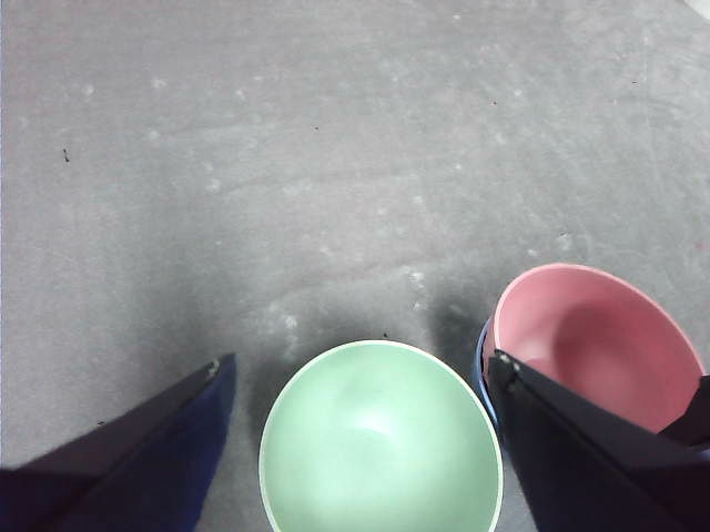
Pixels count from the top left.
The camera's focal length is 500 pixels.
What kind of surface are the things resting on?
A grey, scuffed flat surface
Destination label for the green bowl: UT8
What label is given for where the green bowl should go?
The green bowl should go to UT8.
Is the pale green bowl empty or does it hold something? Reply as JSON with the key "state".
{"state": "empty"}
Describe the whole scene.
A pale green bowl sits on a grey, slightly marked surface, with a pink bowl to its right that rests in or on a blue one. Dark gripper fingers reach in from the lower left and lower right. Most of the surface beyond the bowls is bare.
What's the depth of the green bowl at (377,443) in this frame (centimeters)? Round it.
About 38 centimetres.
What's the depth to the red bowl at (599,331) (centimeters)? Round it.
Somewhere near 40 centimetres.
